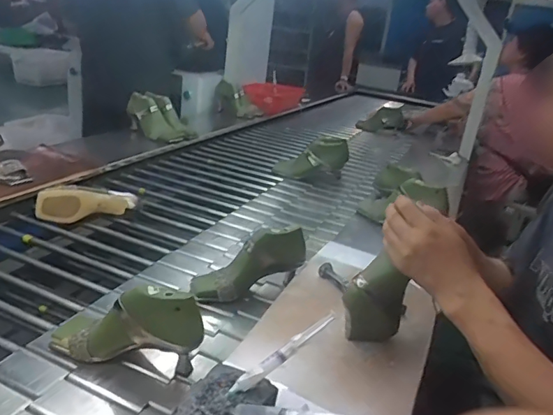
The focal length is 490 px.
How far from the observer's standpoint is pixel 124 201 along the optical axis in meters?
1.162

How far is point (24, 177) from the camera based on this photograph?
1205 mm

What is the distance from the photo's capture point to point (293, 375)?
665 millimetres

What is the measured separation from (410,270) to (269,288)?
0.416m

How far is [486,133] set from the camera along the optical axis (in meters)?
2.530

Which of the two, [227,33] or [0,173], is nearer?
[0,173]

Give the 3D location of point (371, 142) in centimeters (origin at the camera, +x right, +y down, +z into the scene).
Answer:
(56.9, -39.0, 289.9)

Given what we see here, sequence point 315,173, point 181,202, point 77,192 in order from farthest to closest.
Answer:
point 315,173
point 181,202
point 77,192

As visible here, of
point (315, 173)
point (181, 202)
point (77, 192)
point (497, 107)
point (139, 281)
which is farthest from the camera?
point (497, 107)

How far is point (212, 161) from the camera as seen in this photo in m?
1.742

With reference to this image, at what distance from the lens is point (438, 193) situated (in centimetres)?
114.8

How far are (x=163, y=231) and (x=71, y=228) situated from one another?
0.210 metres

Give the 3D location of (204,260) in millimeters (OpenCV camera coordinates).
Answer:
(-153, 114, 1040)

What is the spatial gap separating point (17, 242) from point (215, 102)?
1.587 meters

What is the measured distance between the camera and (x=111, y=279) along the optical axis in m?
0.964

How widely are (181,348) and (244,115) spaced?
1.817 metres

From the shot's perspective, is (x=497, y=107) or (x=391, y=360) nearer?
(x=391, y=360)

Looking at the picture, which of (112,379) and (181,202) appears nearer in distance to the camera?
(112,379)

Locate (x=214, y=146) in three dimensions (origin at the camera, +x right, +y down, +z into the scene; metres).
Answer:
(-0.248, -0.246, 1.953)

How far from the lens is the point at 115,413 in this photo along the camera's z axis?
2.068 feet

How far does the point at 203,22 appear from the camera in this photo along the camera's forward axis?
2398 millimetres

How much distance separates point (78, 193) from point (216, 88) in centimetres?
144.7

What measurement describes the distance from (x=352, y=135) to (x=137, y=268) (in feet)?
6.760
